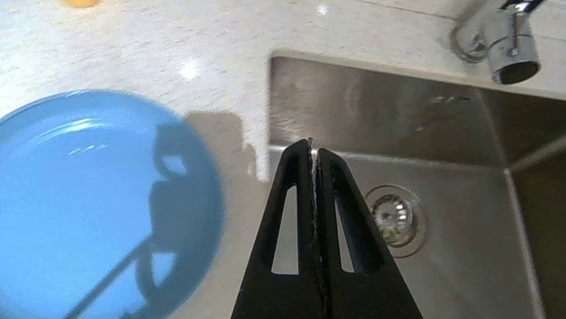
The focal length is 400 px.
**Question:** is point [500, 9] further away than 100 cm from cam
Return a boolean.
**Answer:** false

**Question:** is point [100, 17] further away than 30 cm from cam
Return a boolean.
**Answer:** true

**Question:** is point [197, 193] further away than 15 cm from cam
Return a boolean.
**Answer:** true

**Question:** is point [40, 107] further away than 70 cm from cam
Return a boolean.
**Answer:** false

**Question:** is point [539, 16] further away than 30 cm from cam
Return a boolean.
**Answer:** true

